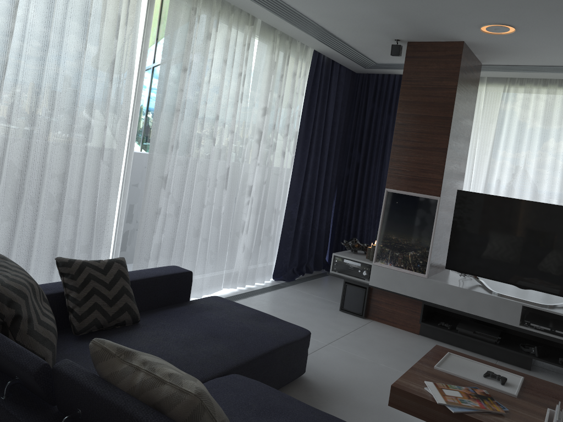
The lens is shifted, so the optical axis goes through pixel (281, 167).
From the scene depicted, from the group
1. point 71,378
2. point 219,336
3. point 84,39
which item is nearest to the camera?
point 71,378

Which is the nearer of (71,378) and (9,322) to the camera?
(71,378)

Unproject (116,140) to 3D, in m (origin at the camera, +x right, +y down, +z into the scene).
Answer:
(-1.16, -0.19, 3.41)

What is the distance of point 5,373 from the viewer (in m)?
1.68

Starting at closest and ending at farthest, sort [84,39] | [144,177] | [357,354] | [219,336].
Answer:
[219,336], [84,39], [357,354], [144,177]

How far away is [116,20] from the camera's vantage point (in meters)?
3.23

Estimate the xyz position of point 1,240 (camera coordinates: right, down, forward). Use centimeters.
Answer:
(-163, 43, 284)

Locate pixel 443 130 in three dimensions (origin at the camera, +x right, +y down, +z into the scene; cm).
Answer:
(140, -32, 418)

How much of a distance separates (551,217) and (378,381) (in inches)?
75.9

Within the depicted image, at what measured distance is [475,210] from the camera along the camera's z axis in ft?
13.6

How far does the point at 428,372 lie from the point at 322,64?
3747 mm

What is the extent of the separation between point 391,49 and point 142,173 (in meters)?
2.45

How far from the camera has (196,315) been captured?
2.93m

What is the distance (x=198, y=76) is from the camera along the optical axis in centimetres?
390

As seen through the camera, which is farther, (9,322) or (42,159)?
(42,159)

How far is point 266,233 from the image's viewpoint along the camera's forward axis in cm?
507

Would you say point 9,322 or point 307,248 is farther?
point 307,248

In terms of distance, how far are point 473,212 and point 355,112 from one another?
93.8 inches

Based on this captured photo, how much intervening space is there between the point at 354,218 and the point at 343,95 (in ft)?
5.07

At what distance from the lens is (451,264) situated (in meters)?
4.23

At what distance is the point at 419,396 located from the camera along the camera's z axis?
2.24 metres

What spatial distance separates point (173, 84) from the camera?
3.72 m

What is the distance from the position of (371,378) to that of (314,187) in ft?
9.01
